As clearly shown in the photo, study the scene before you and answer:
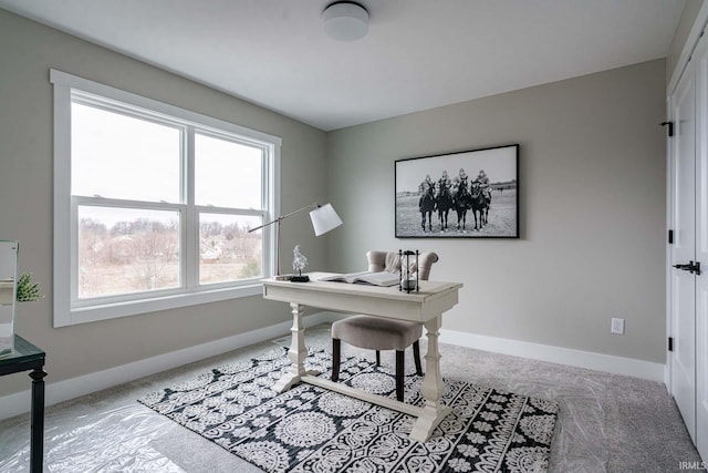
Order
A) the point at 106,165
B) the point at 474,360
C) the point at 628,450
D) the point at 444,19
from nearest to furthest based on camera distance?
the point at 628,450
the point at 444,19
the point at 106,165
the point at 474,360

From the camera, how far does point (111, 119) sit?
2.70 metres

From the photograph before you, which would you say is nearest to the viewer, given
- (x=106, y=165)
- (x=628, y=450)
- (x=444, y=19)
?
(x=628, y=450)

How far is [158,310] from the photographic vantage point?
289 cm

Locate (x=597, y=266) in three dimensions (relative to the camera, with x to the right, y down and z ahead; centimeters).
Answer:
(200, 24, 296)

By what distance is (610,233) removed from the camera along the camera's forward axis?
291cm

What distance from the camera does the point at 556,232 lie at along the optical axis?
10.3 ft

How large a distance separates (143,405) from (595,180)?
371cm

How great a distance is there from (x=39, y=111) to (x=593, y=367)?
173 inches

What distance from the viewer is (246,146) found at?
373cm

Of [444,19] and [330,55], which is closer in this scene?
[444,19]

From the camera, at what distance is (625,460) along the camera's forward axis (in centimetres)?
175

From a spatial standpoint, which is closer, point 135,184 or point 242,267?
point 135,184

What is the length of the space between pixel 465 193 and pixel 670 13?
72.4 inches

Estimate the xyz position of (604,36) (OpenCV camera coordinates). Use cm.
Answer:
(166, -133, 240)

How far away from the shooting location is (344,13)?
2.07 meters

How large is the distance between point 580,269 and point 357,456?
240cm

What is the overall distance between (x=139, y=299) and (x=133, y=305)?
0.40ft

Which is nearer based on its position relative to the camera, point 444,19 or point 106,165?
point 444,19

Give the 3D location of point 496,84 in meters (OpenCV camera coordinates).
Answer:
(1.25, -1.33, 3.19)

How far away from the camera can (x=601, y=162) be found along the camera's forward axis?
2.93 metres

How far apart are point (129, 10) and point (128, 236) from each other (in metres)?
1.55

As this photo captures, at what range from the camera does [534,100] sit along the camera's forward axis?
321cm
